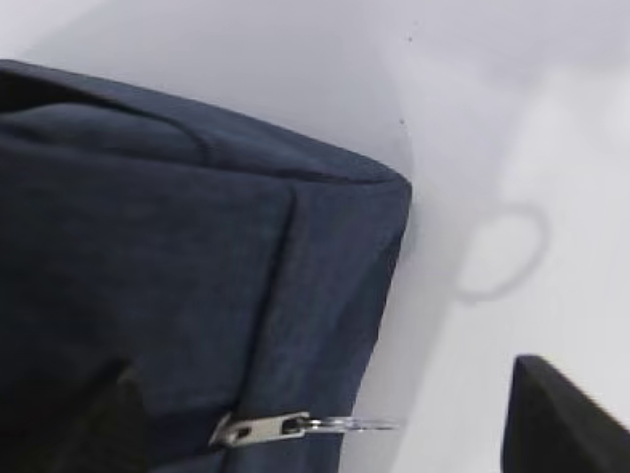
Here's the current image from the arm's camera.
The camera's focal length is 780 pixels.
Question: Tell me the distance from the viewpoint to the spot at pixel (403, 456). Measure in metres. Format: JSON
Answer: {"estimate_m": 0.237}

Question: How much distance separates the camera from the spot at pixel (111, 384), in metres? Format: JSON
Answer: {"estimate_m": 0.106}

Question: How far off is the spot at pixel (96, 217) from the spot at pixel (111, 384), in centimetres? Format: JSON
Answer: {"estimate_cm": 2.8}

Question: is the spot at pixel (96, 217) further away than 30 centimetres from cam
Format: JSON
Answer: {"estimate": false}

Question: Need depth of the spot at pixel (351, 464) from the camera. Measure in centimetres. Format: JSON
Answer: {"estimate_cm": 24.5}

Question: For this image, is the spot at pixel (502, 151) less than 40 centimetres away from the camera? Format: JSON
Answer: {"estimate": true}

